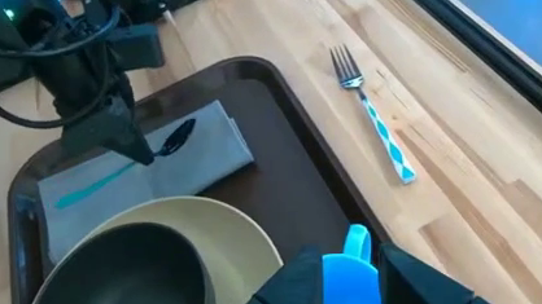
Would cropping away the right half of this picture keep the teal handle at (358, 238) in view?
No
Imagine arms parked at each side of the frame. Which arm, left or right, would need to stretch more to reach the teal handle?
Left
